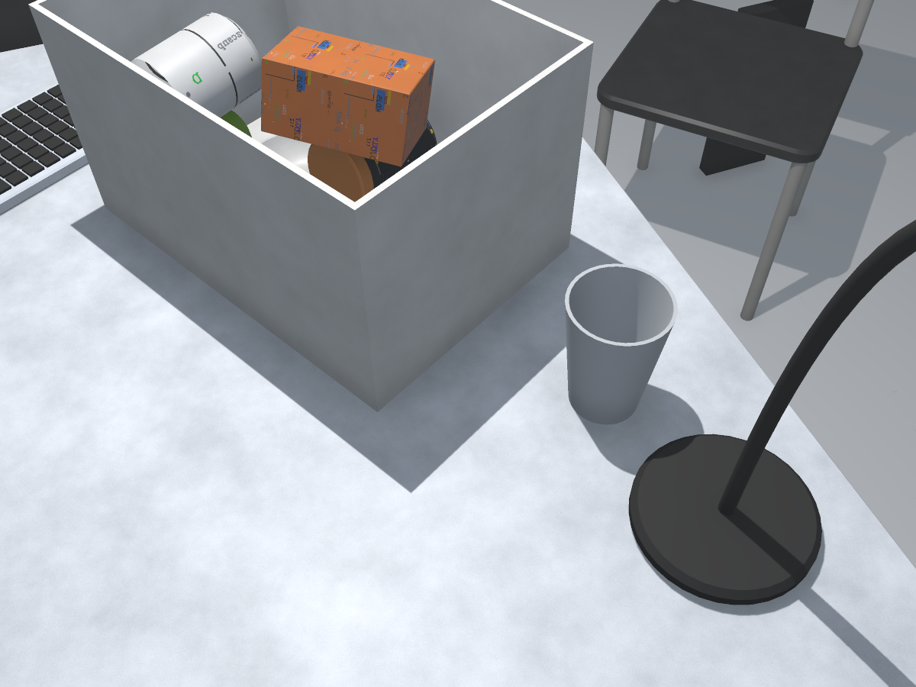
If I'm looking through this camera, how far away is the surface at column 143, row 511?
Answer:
~71.4 centimeters.
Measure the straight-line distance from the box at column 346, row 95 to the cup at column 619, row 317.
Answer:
~28.7 centimeters.
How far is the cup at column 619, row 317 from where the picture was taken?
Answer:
~75.7 centimeters.
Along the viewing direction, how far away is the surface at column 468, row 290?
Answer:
~78.6 centimeters.
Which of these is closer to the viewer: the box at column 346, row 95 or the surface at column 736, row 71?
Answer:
The box at column 346, row 95.
